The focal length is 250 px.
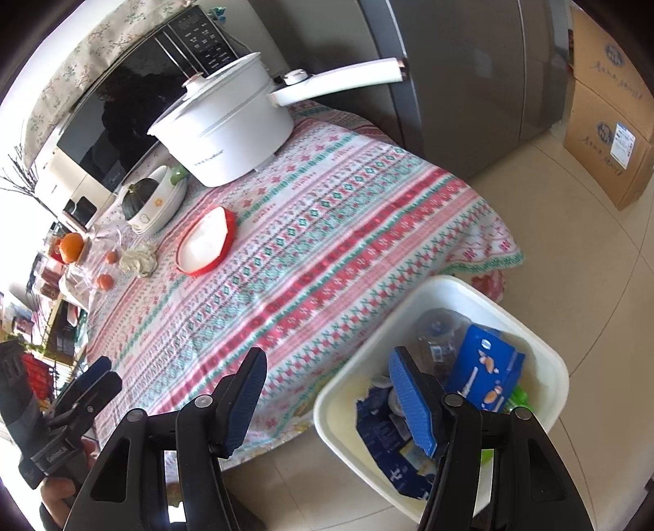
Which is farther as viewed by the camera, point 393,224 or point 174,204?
point 174,204

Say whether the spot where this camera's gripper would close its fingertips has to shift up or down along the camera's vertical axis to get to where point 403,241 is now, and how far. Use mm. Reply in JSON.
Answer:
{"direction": "up", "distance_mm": 80}

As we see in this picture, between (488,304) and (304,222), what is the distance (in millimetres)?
228

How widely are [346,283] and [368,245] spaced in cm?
4.4

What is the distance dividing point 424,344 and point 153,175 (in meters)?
0.627

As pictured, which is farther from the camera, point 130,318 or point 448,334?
point 130,318

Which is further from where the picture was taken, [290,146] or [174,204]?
[174,204]

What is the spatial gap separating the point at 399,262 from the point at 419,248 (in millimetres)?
24

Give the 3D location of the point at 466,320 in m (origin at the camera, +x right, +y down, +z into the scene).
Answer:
(0.171, 0.041, 0.278)

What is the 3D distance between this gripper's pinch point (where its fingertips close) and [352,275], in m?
0.122

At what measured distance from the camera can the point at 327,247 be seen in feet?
0.866

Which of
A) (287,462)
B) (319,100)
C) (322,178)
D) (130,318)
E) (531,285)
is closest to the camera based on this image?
(322,178)

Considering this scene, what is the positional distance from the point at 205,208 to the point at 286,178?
0.171 metres

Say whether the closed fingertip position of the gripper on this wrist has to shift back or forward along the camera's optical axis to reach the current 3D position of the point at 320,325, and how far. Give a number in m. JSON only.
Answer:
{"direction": "forward", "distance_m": 0.100}

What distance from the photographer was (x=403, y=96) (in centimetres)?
33.4

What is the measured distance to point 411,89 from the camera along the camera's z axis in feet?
0.974

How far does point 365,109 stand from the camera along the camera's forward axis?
18.89 inches

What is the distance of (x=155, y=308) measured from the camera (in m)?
0.351

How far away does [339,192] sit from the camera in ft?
0.962

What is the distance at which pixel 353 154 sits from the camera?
31.6cm

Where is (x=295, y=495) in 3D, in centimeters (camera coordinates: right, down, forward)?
(-7.6, 47.8, 42.8)

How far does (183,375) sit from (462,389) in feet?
1.148

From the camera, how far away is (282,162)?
37.1 cm

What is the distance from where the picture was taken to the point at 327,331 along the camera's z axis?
0.739 feet

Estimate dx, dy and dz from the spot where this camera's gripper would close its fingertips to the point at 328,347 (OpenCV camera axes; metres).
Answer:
(-0.001, 0.018, 0.093)

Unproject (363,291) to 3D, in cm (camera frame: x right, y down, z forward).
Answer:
(3.2, 0.3, 22.7)

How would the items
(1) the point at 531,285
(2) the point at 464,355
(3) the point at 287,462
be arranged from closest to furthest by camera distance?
1. (2) the point at 464,355
2. (1) the point at 531,285
3. (3) the point at 287,462
